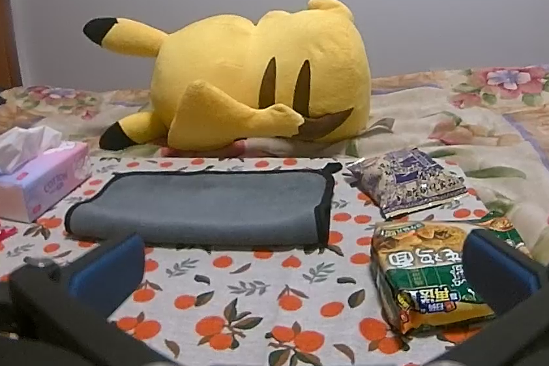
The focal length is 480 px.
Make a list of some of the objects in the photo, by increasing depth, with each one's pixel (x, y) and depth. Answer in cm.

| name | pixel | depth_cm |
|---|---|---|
| green snack bag | [416, 267] | 37.3 |
| gray fabric mat | [283, 208] | 53.1 |

